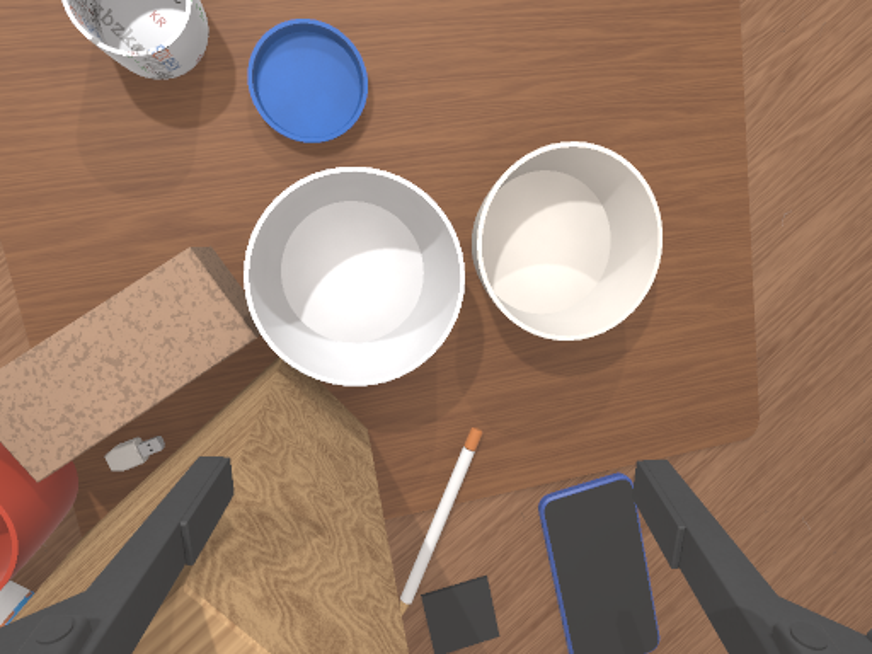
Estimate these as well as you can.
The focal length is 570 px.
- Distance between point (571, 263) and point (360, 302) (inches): 6 inches
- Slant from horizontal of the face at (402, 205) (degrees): 77 degrees
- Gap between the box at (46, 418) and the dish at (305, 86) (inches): 3 inches
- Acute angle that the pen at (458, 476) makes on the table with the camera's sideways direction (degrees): 68 degrees
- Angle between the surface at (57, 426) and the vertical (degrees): 90 degrees
